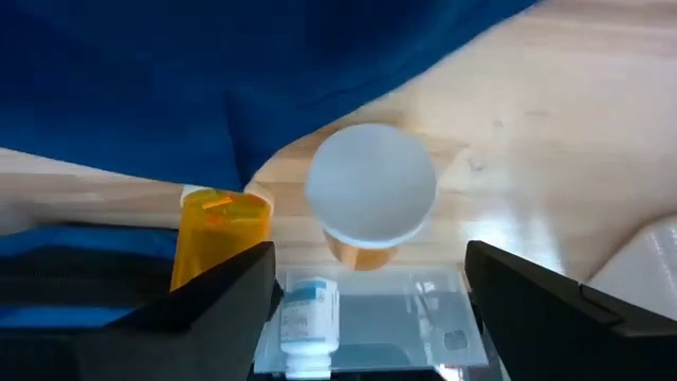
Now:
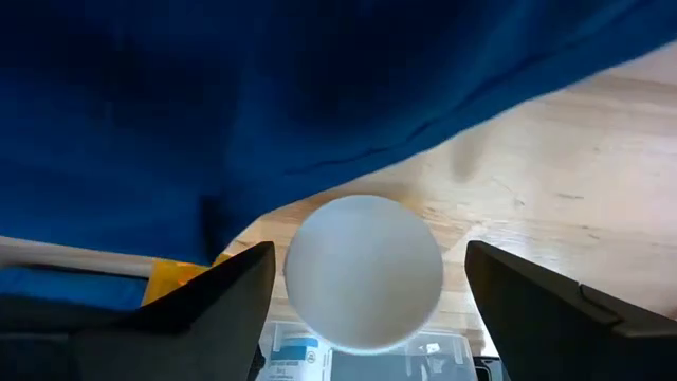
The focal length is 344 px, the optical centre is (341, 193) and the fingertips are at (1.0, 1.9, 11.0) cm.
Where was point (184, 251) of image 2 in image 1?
[220, 181]
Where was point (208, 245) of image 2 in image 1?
[239, 175]
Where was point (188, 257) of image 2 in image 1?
[224, 185]
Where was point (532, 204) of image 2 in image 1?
[508, 125]
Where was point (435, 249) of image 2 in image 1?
[432, 177]
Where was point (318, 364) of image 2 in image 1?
[328, 303]
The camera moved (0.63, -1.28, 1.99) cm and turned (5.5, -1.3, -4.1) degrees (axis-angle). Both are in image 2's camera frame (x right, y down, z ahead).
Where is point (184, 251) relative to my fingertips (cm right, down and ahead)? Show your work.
In image 1: (220, 181)
Lens distortion: small
With the camera's turn undone = (220, 181) rotated by (-5.5, 1.3, 4.1) degrees = (229, 206)
Shift in x = 229 - 184 = 45 px
Pixels from centre = 229 - 341 = -112 px
Depth = (focal length * move right - pixels from centre * move ahead) / shift = (344 * 0.63 - (-112) * 1.99) / 45 = (216.72 - (-222.88)) / 45 = 439.6 / 45 = 9.8 cm
Right of the camera = (x - centre x) * depth / focal length = (184 - 341) * 9.8 / 344 = -4.5 cm
Down from the camera = (y - centre y) * depth / focal length = (251 - 193) * 9.8 / 344 = 1.7 cm
Offset = (right, down, depth) - fingertips = (-4.5, 1.7, 9.8) - (1.0, 1.9, 11.0) = (-5.5, -0.2, -1.2) cm
Between the fingers? no
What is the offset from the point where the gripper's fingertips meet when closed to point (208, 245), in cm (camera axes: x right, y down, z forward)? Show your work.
In image 1: (239, 175)
Lens distortion: small
With the camera's turn undone = (239, 175) rotated by (-5.5, 1.3, 4.1) degrees = (248, 201)
Shift in y = 201 - 245 = -44 px
Pixels from centre = 201 - 193 = 8 px
Depth = (focal length * move down - pixels from centre * move ahead) / shift = (344 * (-1.28) - 8 * 1.99) / (-44) = (-440.32 - 15.92) / (-44) = -456.24 / (-44) = 10.4 cm
Right of the camera = (x - centre x) * depth / focal length = (208 - 341) * 10.4 / 344 = -4.0 cm
Down from the camera = (y - centre y) * depth / focal length = (245 - 193) * 10.4 / 344 = 1.6 cm
Offset = (right, down, depth) - fingertips = (-4.0, 1.6, 10.4) - (1.0, 1.9, 11.0) = (-5.0, -0.3, -0.6) cm
Between the fingers? no
